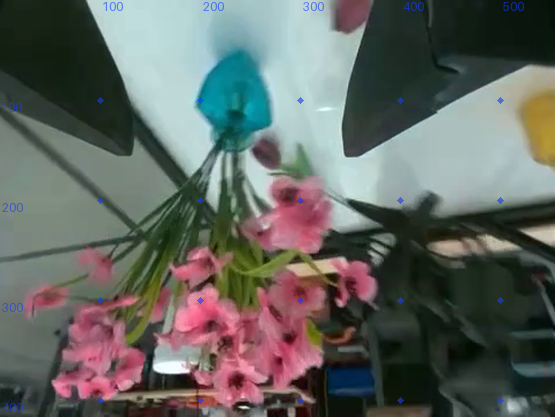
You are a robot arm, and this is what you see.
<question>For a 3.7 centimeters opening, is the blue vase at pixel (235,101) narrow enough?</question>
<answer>no</answer>
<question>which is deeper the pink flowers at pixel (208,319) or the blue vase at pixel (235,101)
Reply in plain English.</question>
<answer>The farther one is the blue vase.</answer>
